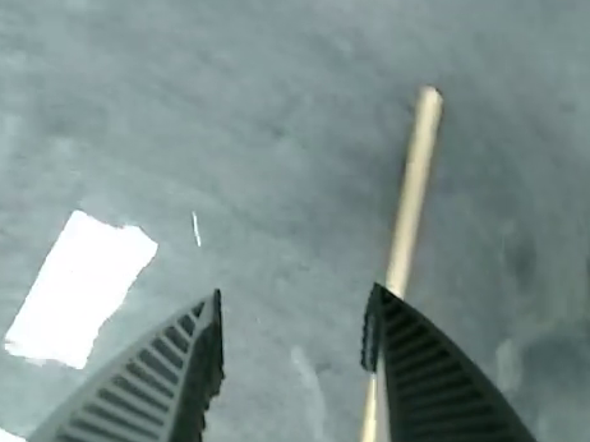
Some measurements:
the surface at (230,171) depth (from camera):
0.189 meters.
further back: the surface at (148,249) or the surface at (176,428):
The surface at (148,249).
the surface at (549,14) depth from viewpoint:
0.188 meters.
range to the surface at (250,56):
0.184 meters.
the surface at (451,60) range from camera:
0.188 meters.
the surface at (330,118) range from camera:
0.188 meters.
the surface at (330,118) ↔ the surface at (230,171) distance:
0.037 meters.
